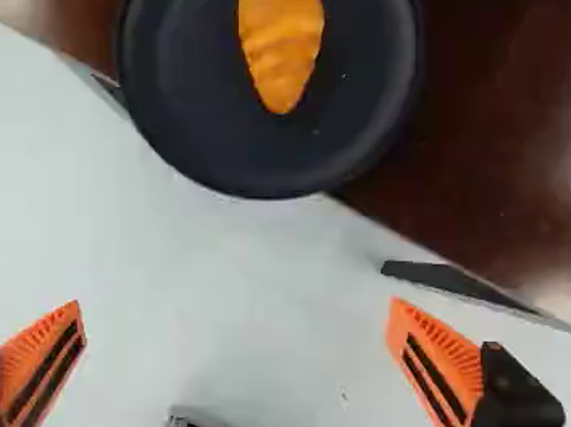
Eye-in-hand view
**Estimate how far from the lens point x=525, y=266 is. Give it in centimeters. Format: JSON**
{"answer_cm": 36.6}

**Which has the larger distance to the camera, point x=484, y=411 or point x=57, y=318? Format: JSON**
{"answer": "point x=57, y=318"}

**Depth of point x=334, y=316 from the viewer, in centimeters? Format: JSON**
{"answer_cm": 105.7}

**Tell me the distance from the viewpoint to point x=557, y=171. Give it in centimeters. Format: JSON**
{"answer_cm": 37.1}

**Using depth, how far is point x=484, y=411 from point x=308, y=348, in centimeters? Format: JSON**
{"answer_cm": 98.2}

